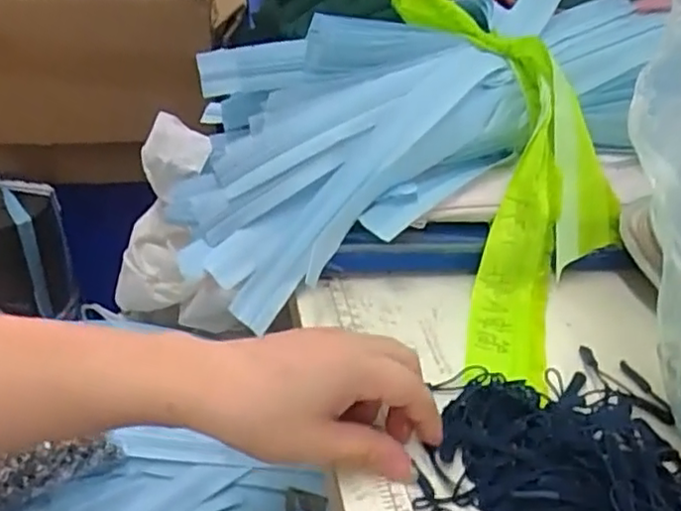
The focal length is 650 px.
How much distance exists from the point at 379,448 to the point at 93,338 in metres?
0.165

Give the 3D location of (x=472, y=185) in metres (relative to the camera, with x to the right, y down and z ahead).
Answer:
(0.102, -0.055, 0.507)

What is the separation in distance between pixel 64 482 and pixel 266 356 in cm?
34.7

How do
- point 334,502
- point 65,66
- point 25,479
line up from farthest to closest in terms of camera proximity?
point 65,66
point 25,479
point 334,502

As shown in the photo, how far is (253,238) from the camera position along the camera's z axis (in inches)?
18.58

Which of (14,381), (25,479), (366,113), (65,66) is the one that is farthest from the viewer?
(65,66)

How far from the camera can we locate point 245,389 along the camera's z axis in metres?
0.325

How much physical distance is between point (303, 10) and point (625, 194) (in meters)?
0.382

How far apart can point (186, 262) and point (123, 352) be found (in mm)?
156

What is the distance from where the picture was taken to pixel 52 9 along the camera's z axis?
0.817m

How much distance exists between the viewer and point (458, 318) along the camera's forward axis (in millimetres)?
475

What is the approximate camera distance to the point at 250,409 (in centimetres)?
32.6

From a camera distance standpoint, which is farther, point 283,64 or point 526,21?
point 526,21

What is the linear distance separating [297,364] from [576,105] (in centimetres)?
34.2

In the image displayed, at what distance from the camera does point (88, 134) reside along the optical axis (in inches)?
35.40

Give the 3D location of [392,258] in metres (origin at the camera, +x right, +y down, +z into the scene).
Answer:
(0.039, 0.002, 0.496)

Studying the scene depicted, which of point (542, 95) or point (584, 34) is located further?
point (584, 34)

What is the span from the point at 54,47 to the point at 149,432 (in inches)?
20.71

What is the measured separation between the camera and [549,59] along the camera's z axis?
54.9cm

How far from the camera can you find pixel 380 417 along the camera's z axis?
40.1cm

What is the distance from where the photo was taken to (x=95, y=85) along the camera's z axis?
2.834ft

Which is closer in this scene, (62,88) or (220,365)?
(220,365)

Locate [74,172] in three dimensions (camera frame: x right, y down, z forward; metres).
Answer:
(-0.388, -0.122, 0.942)
